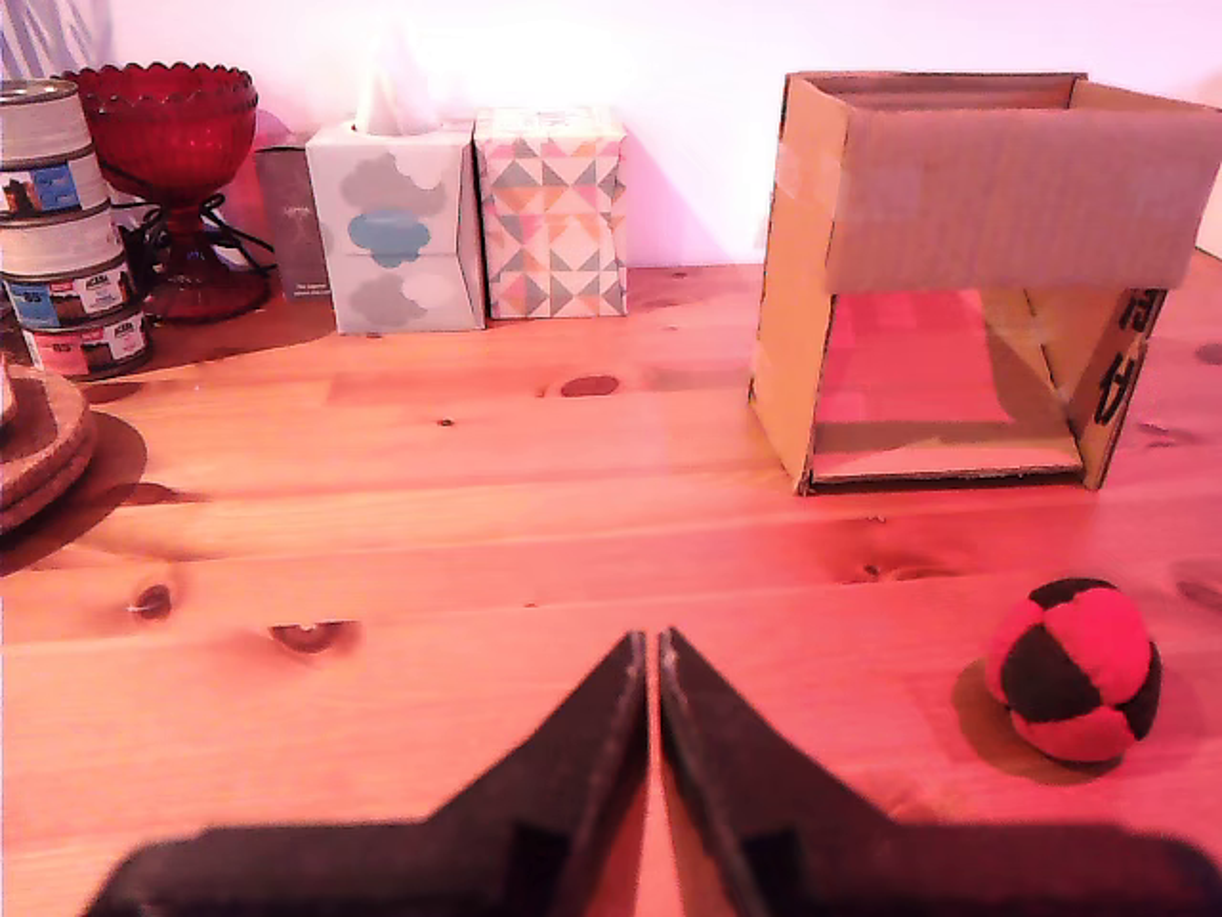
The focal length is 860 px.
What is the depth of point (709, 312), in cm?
64.0
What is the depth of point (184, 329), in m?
0.612
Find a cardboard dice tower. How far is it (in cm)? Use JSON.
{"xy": [982, 237], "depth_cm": 36.2}
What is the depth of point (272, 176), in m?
0.611
